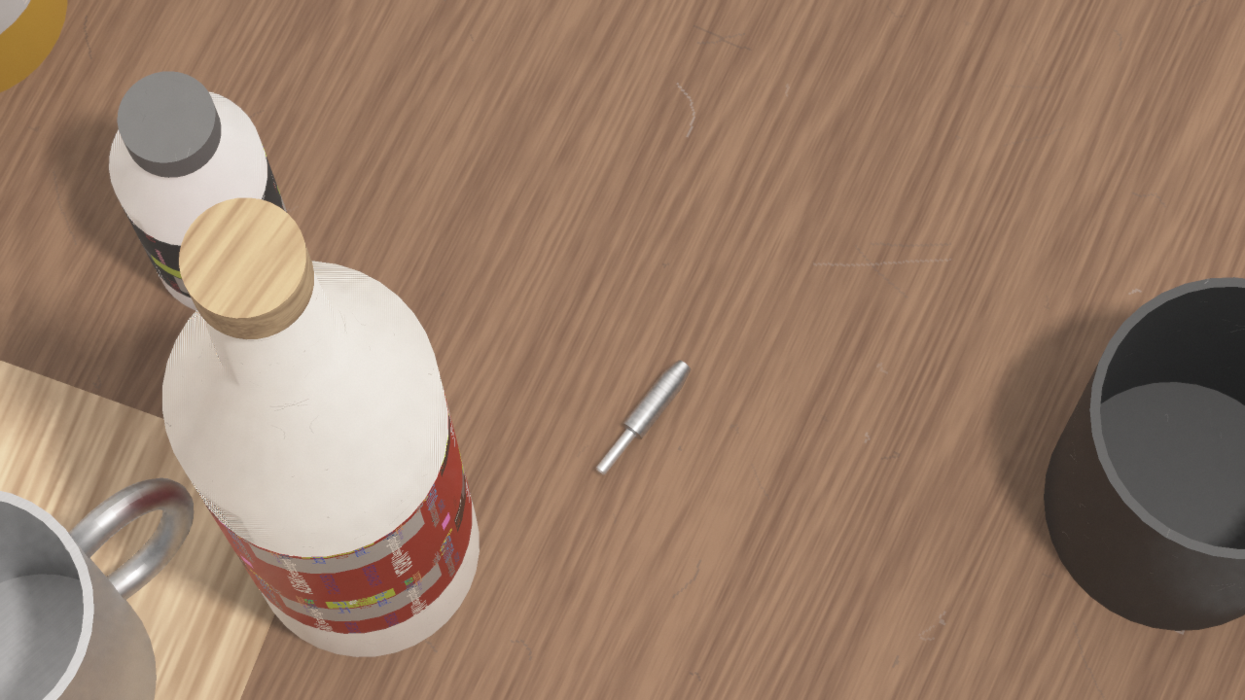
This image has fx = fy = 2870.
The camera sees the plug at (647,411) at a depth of 38 inches.
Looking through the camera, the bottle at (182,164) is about 34 inches away.
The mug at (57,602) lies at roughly 38 inches from the camera.
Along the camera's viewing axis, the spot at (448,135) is 40 inches out.
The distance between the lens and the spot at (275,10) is 40 inches.
